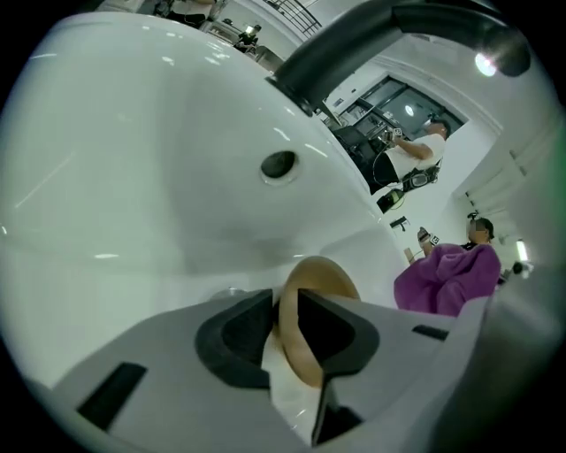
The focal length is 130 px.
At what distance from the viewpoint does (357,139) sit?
4.869 ft

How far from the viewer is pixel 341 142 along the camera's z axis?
147.3 cm
